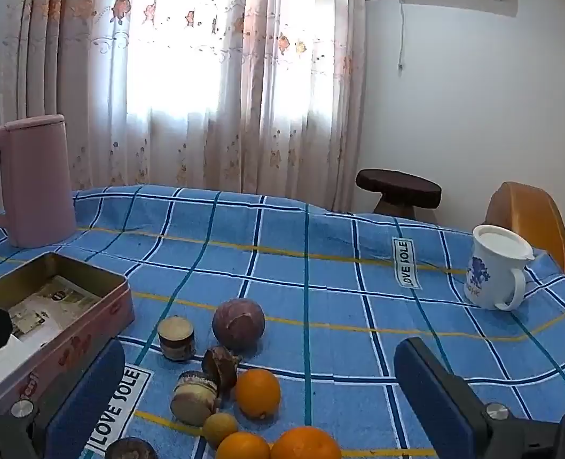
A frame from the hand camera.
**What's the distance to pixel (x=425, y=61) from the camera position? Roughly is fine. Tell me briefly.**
2.2 meters, roughly.

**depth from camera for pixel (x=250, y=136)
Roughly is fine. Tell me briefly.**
About 1.6 meters.

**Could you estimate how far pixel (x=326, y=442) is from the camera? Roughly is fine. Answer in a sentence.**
It's 0.2 meters away.

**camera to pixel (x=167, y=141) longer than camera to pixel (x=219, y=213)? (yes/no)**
Yes.

